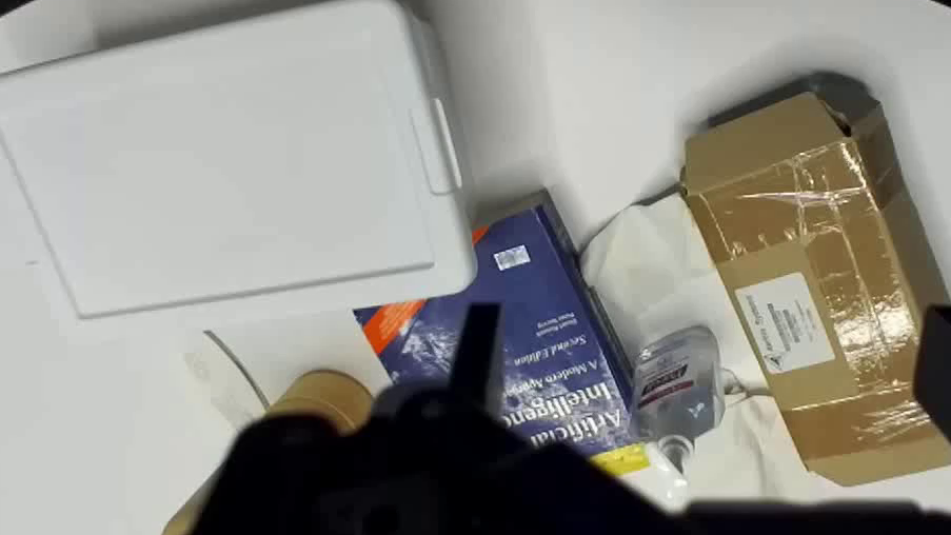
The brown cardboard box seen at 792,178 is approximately 15 centimetres in width.
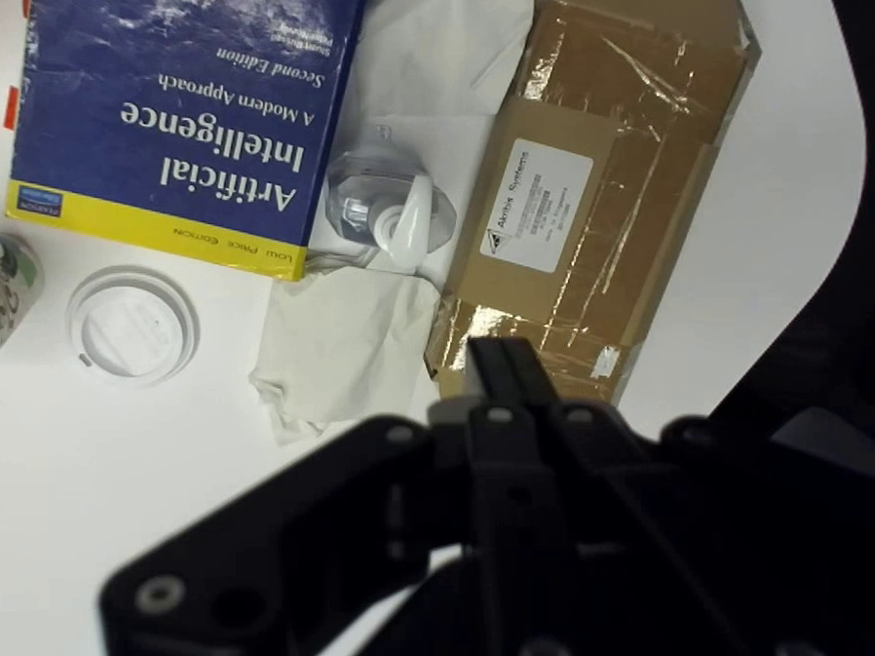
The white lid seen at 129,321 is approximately 9 centimetres in width.
